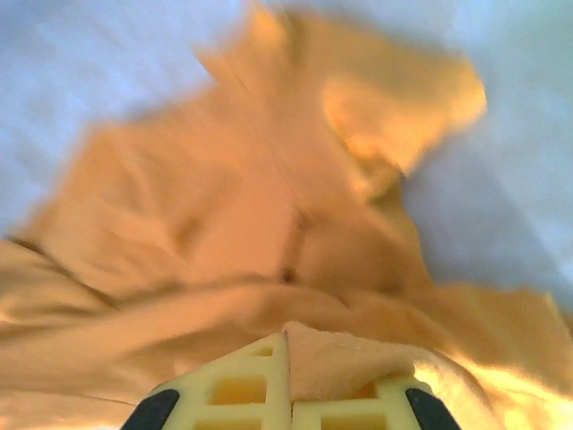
Input: The spot at (71,261) further away than the spot at (43,33)? (Y/N)
Output: N
Input: What's the z-distance of the spot at (162,73) from the camera? No need to be exact.
Output: About 13 in from the camera.
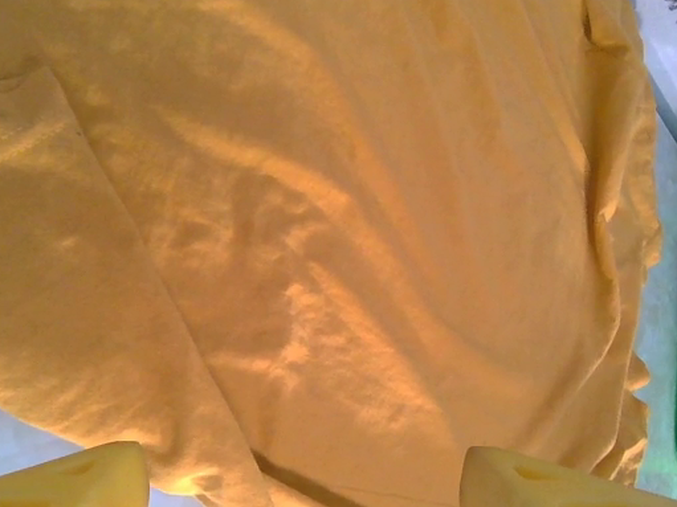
Input: The spot at (220,372) further away than the spot at (612,342)? (Y/N)
Output: N
Input: What's the z-distance of the spot at (445,182) from the camera? No need to be exact.
Output: About 13 in from the camera.
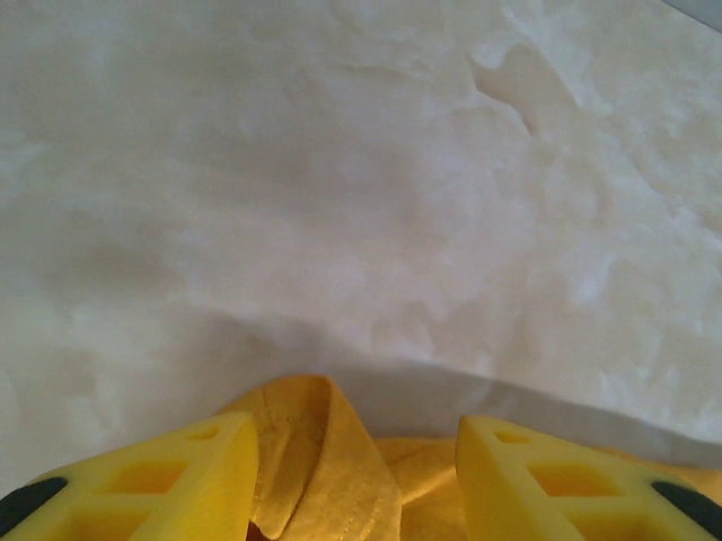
Input: The spot at (275,45) further away than the spot at (670,340)? (Y/N)
Output: N
Input: What's the z-distance of the spot at (199,151) from the camera? No need to be exact.
Output: About 5 in from the camera.
